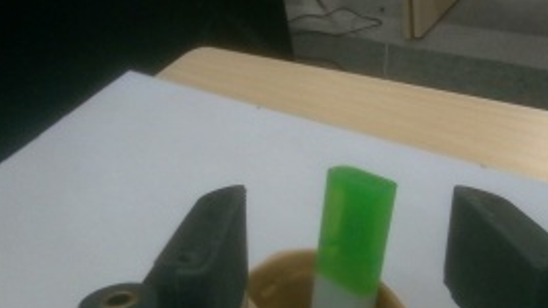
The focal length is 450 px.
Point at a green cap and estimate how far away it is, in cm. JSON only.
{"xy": [360, 194], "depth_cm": 14.5}
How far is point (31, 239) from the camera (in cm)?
33.6
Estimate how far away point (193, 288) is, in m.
0.070
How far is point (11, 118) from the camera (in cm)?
84.8
